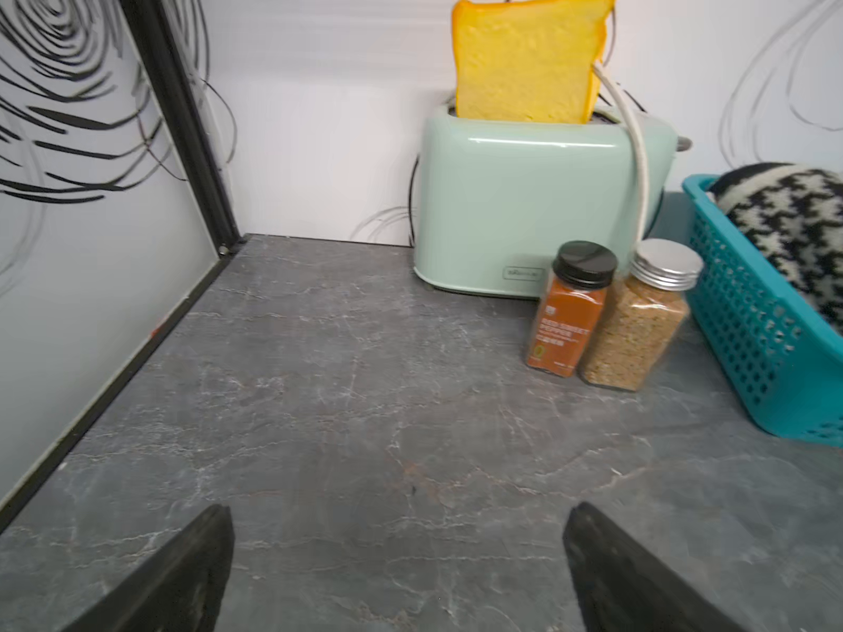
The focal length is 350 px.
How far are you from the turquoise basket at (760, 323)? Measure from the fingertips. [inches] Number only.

12.8

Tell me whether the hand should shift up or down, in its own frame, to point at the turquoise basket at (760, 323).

down

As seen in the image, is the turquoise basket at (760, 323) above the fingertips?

yes

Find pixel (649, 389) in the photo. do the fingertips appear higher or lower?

lower

